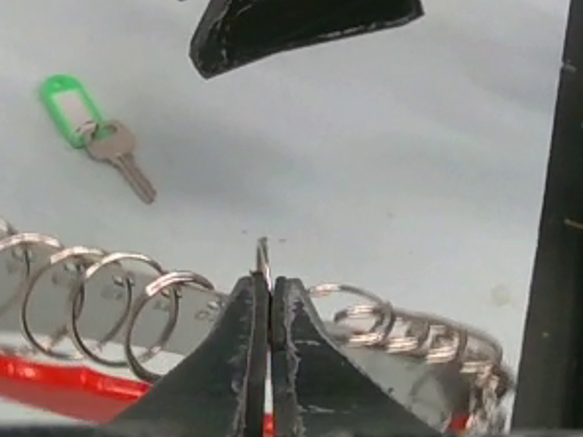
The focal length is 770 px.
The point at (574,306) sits 43.1 cm from the camera.
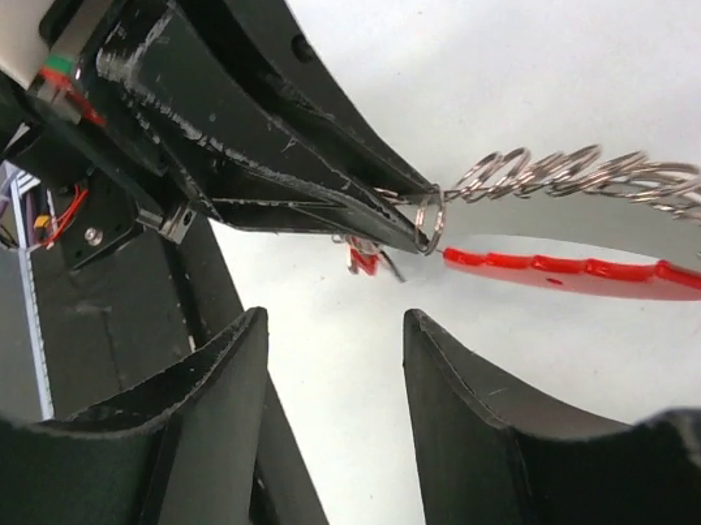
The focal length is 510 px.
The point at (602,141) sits 30.4 cm from the camera.
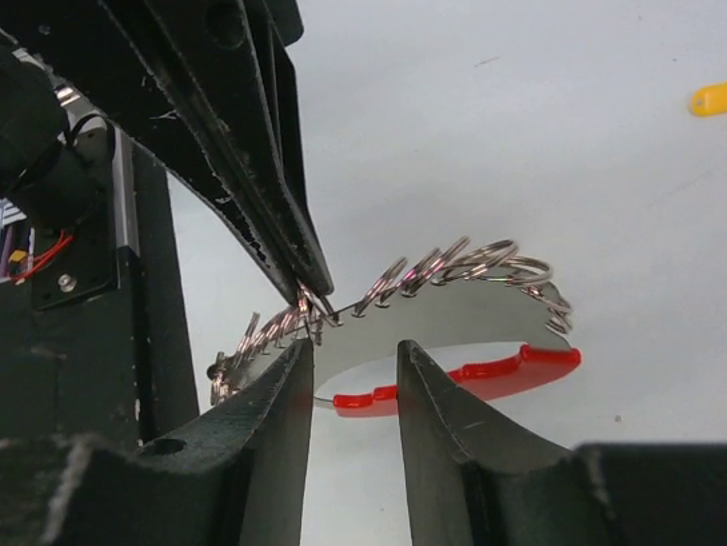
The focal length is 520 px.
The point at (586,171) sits 40.2 cm from the camera.
